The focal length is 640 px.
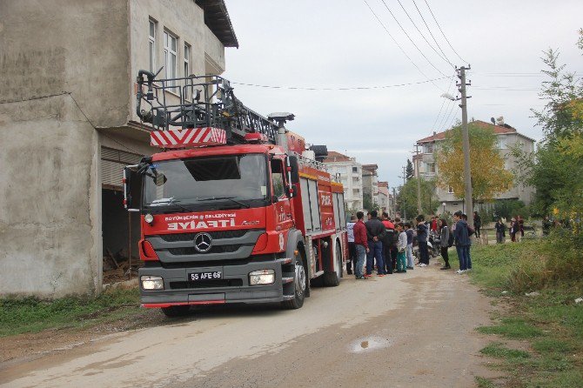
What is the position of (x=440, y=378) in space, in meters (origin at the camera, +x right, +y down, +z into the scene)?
(1.48, 1.84, 6.39)

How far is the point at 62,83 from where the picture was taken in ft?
51.6

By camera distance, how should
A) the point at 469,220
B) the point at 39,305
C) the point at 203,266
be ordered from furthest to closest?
the point at 469,220
the point at 39,305
the point at 203,266

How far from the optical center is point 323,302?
12844 mm

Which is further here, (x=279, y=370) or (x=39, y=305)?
(x=39, y=305)

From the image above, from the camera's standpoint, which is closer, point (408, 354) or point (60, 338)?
point (408, 354)

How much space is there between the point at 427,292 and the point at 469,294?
0.95 meters

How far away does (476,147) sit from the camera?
180 ft

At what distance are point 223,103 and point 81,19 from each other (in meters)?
5.98

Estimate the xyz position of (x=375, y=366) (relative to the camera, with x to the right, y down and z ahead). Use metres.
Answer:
(0.90, 1.86, 6.93)

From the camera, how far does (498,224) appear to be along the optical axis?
34.8 metres

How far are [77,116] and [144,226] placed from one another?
19.6ft

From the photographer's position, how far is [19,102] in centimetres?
1580

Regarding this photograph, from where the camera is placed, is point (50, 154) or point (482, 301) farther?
point (50, 154)

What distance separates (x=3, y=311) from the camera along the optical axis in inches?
570

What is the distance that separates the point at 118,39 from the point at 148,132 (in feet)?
8.12

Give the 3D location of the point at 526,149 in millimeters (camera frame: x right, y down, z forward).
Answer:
(6628, -1267, 18188)

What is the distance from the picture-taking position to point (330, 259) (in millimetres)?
16031

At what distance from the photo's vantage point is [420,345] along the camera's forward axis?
8.02m

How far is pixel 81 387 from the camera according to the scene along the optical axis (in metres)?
6.43

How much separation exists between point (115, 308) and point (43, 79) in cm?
592

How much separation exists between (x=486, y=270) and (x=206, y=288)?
10566mm

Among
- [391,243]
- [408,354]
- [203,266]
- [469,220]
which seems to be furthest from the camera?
[469,220]
